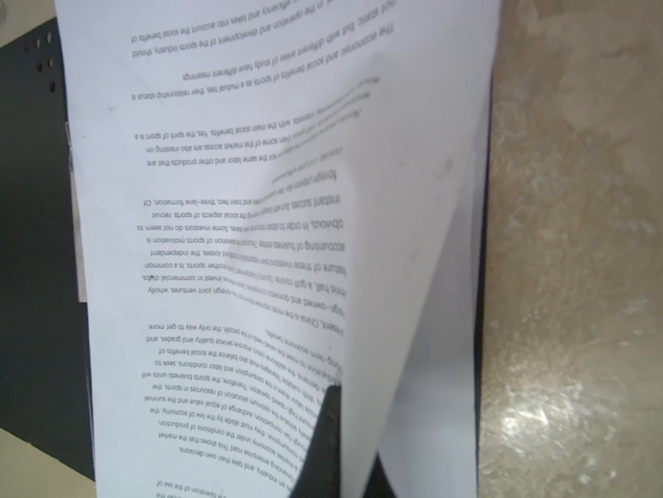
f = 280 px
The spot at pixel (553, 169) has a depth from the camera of 3.8 inches.
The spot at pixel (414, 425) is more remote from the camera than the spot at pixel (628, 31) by 1.4 inches.
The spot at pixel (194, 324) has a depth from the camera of 6.3 inches.
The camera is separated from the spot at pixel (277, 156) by 5.3 inches.
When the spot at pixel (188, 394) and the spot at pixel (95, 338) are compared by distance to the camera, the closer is the spot at pixel (188, 394).
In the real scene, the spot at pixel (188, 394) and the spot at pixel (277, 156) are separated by 5.4 inches, point to point.
